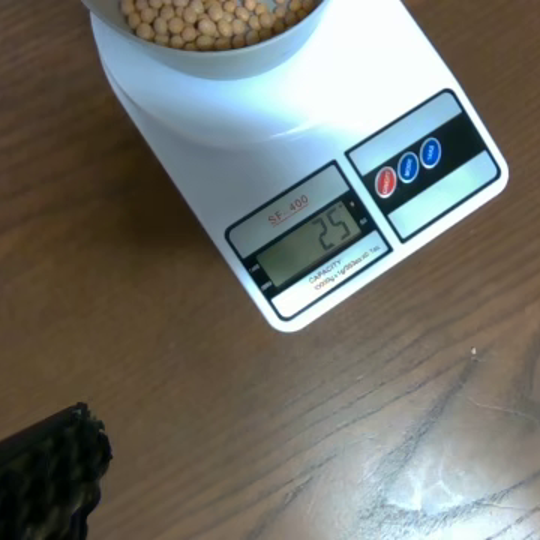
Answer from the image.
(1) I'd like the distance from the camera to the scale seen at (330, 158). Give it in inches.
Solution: 9.7 in
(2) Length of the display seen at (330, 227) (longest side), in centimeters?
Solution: 5.2 cm
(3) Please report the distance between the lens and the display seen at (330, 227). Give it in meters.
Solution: 0.248 m
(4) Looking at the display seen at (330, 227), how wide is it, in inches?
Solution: 0.7 in
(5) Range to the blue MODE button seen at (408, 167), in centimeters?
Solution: 25.3 cm
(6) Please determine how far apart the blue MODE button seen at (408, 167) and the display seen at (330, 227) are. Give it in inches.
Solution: 2.0 in
